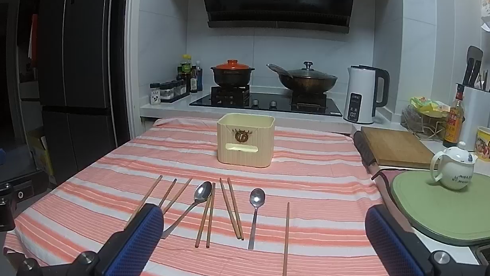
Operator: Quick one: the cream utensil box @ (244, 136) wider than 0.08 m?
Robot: Yes.
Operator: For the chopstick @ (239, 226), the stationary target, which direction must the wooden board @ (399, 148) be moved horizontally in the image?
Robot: Left.
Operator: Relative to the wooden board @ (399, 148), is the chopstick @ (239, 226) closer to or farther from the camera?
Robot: Closer.
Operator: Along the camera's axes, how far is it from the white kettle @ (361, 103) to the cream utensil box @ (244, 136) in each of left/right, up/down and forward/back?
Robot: Left: 0.470 m; down: 0.131 m; back: 0.275 m.
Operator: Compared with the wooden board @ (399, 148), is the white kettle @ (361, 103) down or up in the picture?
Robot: Up.
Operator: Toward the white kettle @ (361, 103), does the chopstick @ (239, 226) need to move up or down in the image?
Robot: Up.
